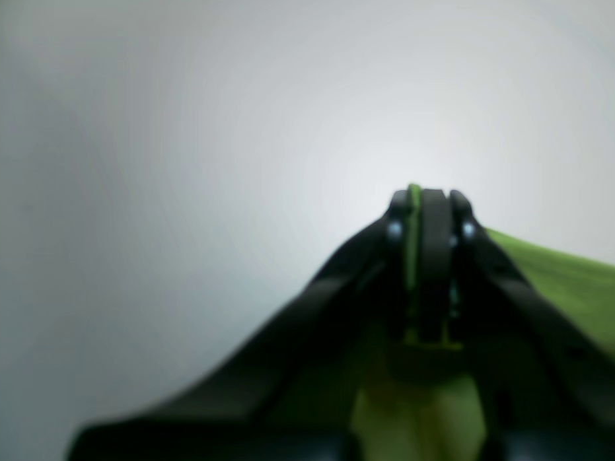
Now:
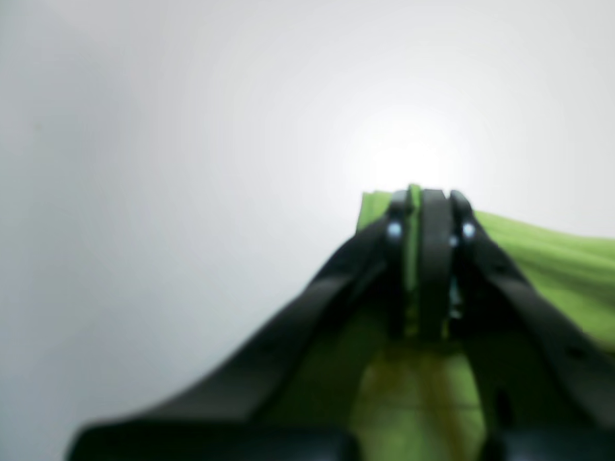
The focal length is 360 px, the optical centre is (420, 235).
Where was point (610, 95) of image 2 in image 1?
[588, 180]
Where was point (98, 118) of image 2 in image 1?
[86, 197]
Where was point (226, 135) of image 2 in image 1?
[213, 217]
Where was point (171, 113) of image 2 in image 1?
[159, 193]
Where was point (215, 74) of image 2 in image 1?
[205, 154]
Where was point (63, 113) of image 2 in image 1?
[51, 191]
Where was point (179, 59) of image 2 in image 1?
[170, 137]
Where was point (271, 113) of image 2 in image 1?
[258, 195]
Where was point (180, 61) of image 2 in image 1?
[171, 140]
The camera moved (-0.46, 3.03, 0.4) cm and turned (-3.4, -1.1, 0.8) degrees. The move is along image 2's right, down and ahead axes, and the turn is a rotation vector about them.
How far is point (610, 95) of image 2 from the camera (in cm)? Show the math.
Match in image 1: (588, 180)
Lens distortion: small
Without the rotation = (588, 180) rotated by (3.4, 1.1, -0.8) degrees = (597, 155)
Parallax in y = 155 - 95 = 60 px
Pixels from centre = 155 - 235 = -80 px
Depth = (focal length · move down - pixels from centre · move ahead) / parallax = (360 · 3.03 - (-80) · 0.4) / 60 = (1090.8 - (-32)) / 60 = 1122.8 / 60 = 18.7 cm
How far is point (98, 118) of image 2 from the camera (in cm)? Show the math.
Match in image 1: (86, 197)
Lens distortion: small
Without the rotation = (86, 197) rotated by (3.4, 1.1, -0.8) degrees = (96, 181)
Parallax in y = 181 - 118 = 63 px
Pixels from centre = 181 - 235 = -54 px
Depth = (focal length · move down - pixels from centre · move ahead) / parallax = (360 · 3.03 - (-54) · 0.4) / 63 = (1090.8 - (-21.6)) / 63 = 1112.4 / 63 = 17.7 cm
